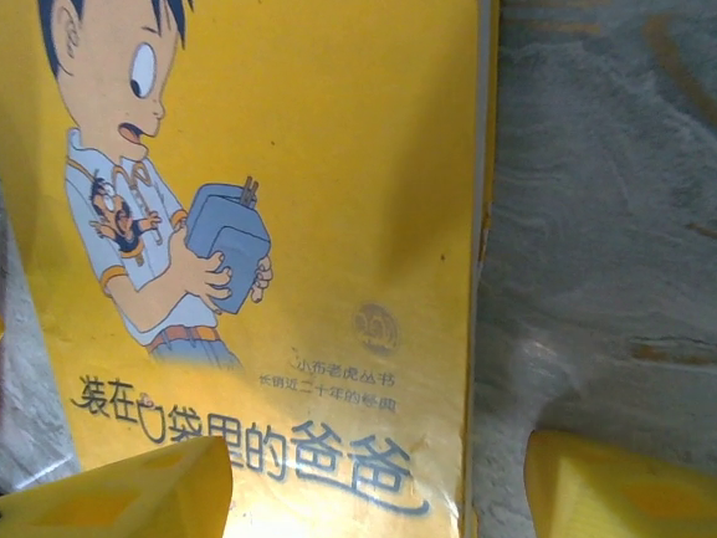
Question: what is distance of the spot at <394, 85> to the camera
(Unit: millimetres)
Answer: 75 millimetres or so.

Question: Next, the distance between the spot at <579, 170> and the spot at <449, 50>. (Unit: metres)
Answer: Estimated: 0.027 metres.

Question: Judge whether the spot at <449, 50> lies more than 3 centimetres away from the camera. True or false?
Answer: true

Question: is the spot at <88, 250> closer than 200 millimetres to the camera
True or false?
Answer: true

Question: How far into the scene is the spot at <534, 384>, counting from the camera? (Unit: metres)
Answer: I'd say 0.089 metres.

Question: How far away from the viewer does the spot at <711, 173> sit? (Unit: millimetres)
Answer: It's 66 millimetres away.

